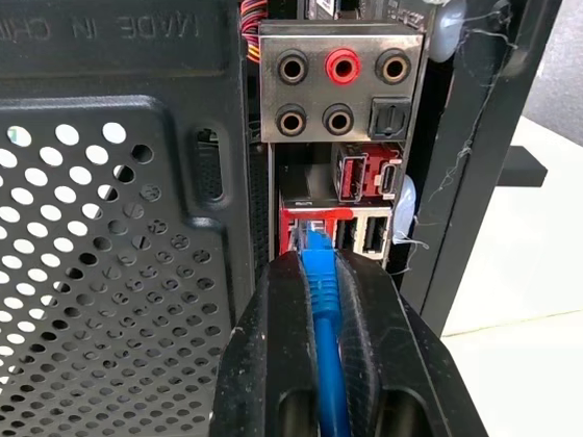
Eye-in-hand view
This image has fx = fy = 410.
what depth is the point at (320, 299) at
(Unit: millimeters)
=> around 84 millimeters
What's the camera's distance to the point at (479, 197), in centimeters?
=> around 11.5 centimeters
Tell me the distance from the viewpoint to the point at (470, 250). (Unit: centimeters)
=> around 12.5 centimeters
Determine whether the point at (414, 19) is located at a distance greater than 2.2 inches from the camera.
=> yes
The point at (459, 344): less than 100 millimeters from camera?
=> no
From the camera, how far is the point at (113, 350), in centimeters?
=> around 13.5 centimeters
